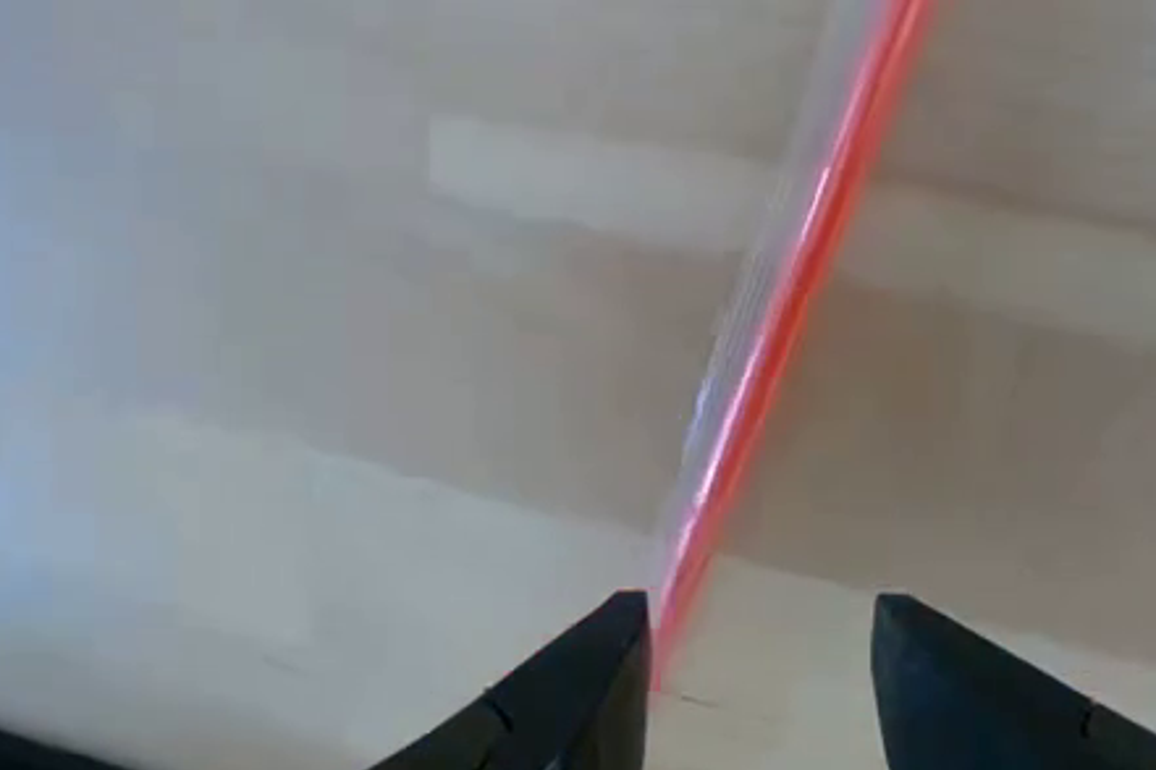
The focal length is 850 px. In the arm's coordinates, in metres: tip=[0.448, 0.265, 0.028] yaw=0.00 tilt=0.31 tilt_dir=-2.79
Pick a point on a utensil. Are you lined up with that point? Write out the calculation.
Utensil: at (758, 341)
Going straight down, the gripper lands at: (807, 522)
Gap right in the picture ≈ -0.009 m
Gap up in the picture ≈ 0.029 m
Picture right, in the arm's axes = (cos(yaw), sin(yaw)) = (cos(0.00), sin(0.00)) = (1.000, 0.000)
Picture up, in the arm's axes = (-sin(yaw), cos(yaw)) = (0.000, 1.000)
Move = gap right × picture right + gap up × picture up = -0.009 × (1.000, 0.000) + 0.029 × (0.000, 1.000) = (-0.009, 0.029) m
Goal = tip + move = (0.448, 0.265) + (-0.009, 0.029) = (0.439, 0.294) m
Distance to move = √((-0.009)² + 0.029²) = 0.030 m
Lined up (within 0.02 m)? 0.030 ≥ 0.02, so no
